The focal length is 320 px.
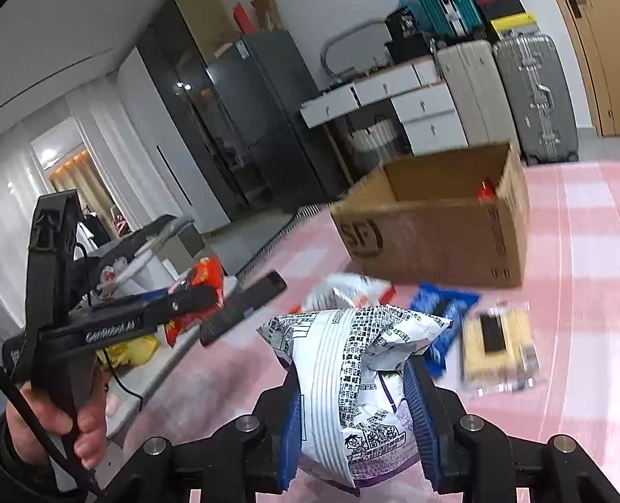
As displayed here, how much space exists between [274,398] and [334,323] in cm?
3.7

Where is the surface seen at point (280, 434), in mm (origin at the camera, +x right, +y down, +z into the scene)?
(-9, 46, 71)

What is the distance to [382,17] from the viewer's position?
5.589 feet

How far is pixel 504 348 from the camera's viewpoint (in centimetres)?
19.7

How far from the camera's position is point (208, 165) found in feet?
9.760

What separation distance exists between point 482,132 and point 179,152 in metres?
2.820

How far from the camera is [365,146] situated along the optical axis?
1.953 metres

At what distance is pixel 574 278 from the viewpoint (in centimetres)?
22.3

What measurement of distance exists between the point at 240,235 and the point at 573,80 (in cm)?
299.5

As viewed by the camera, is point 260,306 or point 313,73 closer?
point 260,306

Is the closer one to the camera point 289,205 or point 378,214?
point 378,214

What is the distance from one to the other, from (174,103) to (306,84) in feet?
4.520

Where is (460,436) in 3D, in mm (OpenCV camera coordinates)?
(36, 45, 61)

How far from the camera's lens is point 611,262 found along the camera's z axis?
0.207 meters

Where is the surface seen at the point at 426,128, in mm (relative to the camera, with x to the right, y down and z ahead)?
(653, -744, 1673)

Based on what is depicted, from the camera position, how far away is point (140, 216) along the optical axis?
3274mm

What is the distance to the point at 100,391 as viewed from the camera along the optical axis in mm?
196

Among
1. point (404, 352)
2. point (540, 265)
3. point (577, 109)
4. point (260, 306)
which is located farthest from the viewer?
point (577, 109)

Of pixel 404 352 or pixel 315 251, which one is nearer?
pixel 404 352

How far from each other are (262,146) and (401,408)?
8.131ft

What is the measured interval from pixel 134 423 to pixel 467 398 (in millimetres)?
459

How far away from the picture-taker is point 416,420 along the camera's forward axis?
8.3 centimetres

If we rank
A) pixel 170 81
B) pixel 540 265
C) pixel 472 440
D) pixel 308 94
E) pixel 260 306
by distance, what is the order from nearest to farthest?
pixel 472 440 → pixel 540 265 → pixel 260 306 → pixel 308 94 → pixel 170 81
